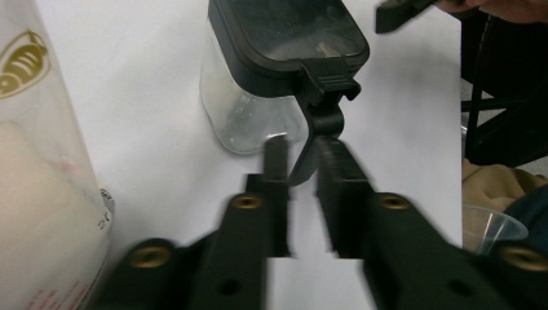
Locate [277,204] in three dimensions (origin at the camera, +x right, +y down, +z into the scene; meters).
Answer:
(0.001, 0.014, 0.080)

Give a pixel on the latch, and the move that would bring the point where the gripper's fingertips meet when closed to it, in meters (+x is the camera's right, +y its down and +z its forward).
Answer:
(317, 129), offset (0.007, -0.012, -0.001)

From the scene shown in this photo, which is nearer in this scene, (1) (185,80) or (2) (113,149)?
(2) (113,149)

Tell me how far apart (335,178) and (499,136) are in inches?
18.84

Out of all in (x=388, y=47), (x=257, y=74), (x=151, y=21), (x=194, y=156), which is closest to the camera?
(x=257, y=74)

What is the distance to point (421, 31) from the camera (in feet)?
1.125

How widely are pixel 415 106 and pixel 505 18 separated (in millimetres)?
95

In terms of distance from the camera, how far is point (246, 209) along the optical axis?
0.072 m

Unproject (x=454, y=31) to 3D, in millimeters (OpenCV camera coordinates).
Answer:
(237, -162, 366)

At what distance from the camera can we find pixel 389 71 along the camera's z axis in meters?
0.289

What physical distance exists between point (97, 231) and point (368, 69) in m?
0.267

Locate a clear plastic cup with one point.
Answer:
(486, 226)

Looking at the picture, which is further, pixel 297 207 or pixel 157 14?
pixel 157 14

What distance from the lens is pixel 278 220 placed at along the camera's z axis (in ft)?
0.260

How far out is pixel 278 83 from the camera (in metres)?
0.122

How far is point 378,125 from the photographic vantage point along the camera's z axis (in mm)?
248

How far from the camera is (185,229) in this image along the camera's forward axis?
0.163 m

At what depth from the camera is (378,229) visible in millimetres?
66

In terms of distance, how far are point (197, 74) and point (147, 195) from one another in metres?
0.102
